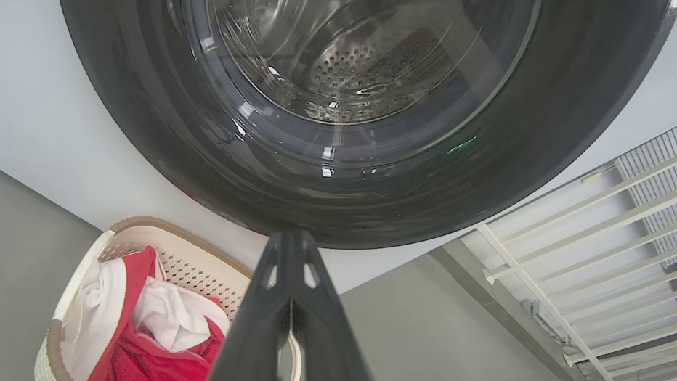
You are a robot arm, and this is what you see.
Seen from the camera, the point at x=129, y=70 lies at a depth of 13.2 inches.
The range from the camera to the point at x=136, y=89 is 13.7 inches.
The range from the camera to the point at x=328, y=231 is 17.2 inches.
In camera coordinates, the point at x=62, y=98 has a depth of 14.6 inches.
